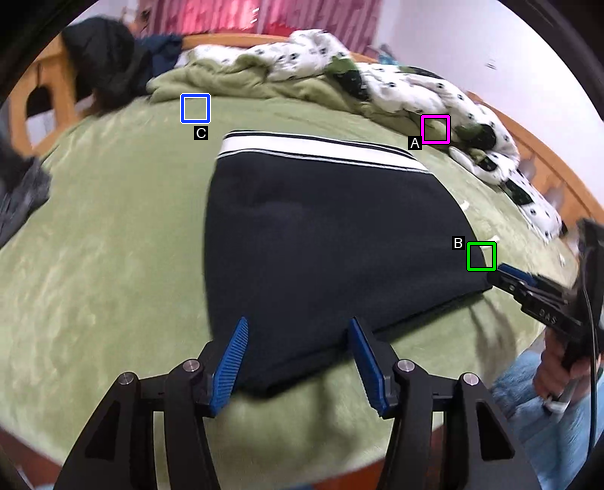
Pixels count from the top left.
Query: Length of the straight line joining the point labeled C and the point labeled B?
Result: Around 72.6 cm
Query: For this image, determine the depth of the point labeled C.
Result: Around 50.0 cm
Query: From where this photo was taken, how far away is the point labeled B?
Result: Around 23.5 cm
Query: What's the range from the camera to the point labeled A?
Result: Around 64.6 cm
